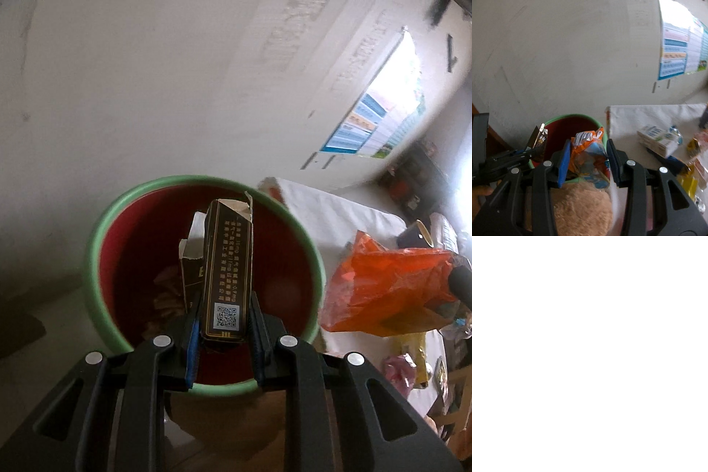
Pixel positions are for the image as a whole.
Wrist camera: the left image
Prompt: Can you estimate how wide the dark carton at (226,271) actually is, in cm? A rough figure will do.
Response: ~2 centimetres

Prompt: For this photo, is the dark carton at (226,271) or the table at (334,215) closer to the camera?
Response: the dark carton

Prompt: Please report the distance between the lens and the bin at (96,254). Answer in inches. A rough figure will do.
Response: ~6 inches

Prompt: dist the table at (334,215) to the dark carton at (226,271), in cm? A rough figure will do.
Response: ~35 centimetres

